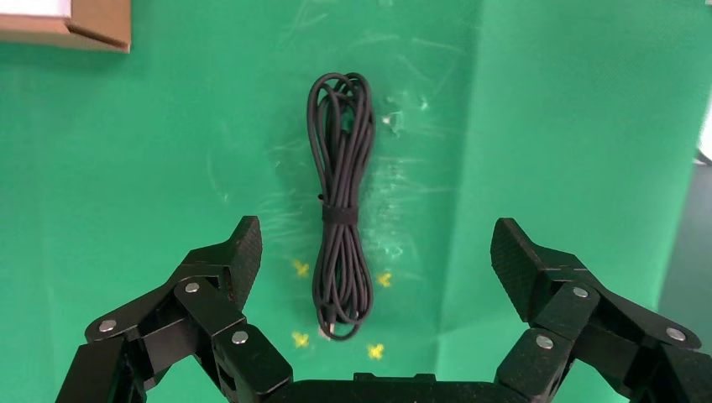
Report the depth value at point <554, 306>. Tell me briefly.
The camera is separated from point <554, 306> by 0.097 m.
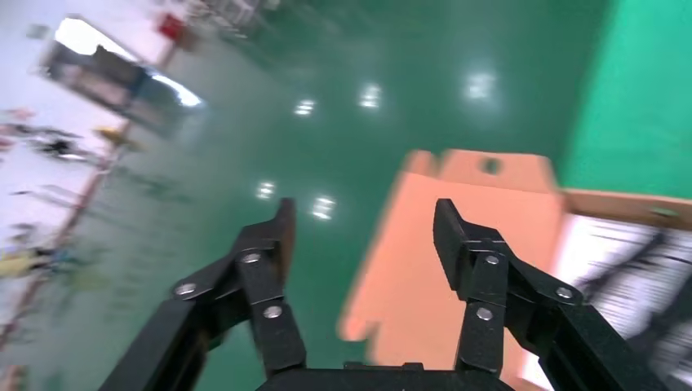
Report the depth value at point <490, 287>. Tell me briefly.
The camera is separated from point <490, 287> by 0.100 m.
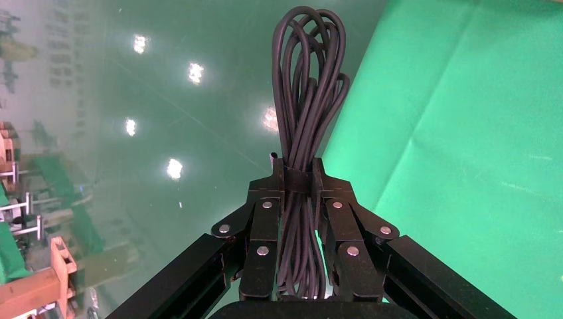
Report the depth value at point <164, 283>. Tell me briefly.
The camera is separated from point <164, 283> by 0.082 m.
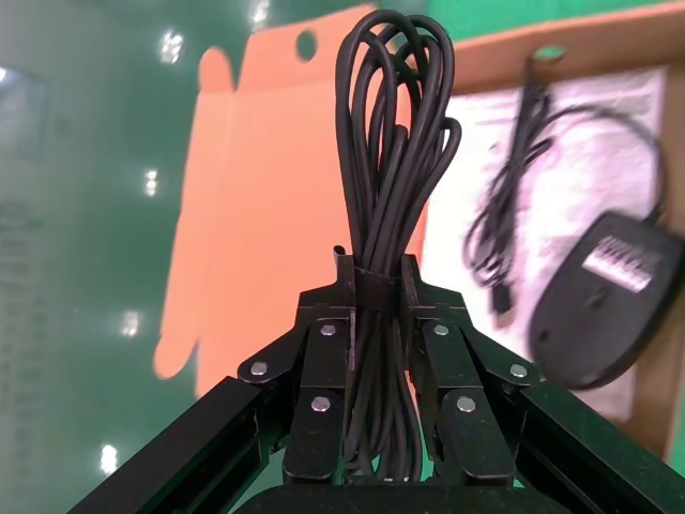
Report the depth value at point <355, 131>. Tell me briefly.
The camera is separated from point <355, 131> by 0.149 m.
